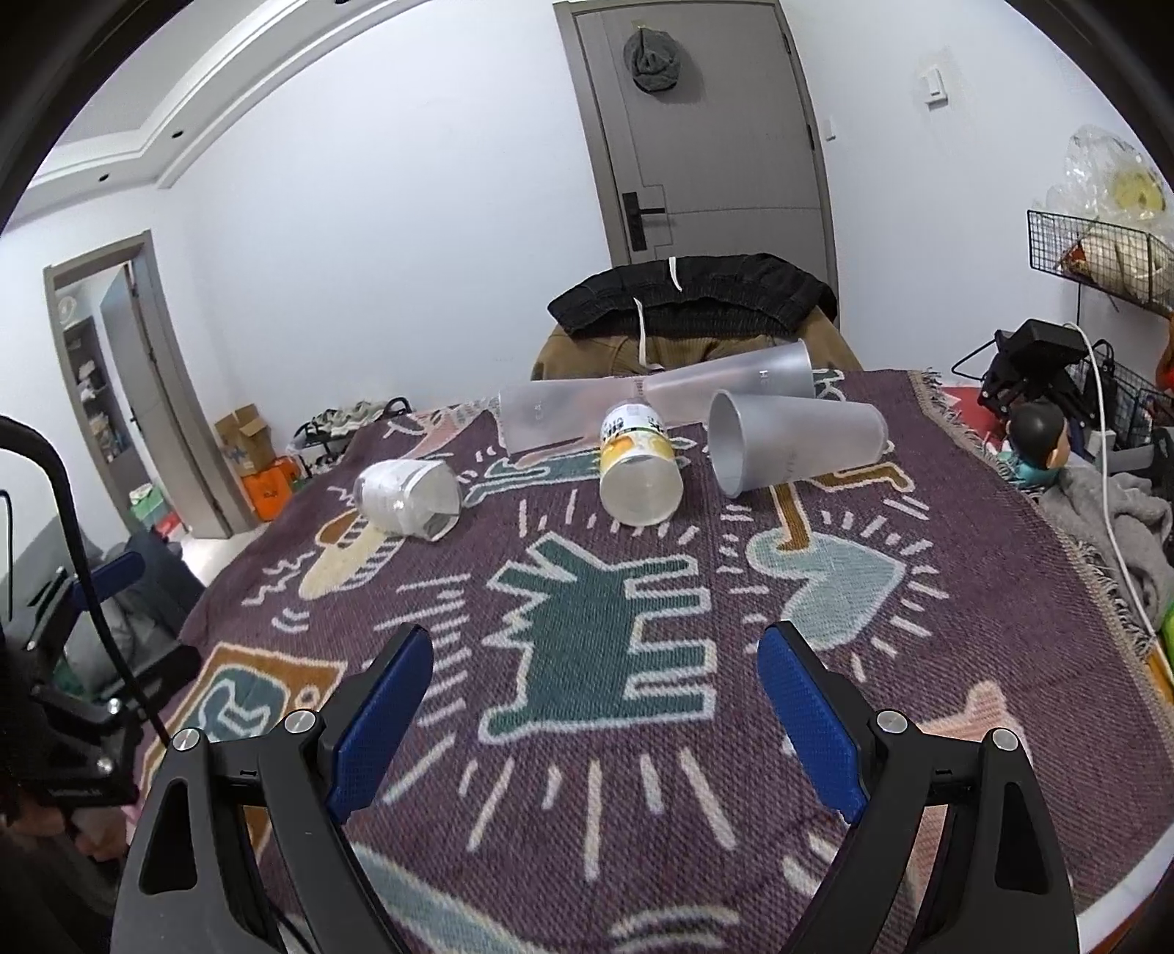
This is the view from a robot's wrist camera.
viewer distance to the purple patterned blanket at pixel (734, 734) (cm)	19.4
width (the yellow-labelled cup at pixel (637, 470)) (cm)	5.8
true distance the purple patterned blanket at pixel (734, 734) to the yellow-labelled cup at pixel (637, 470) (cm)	19.6
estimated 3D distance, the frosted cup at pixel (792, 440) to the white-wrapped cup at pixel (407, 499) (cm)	31.6
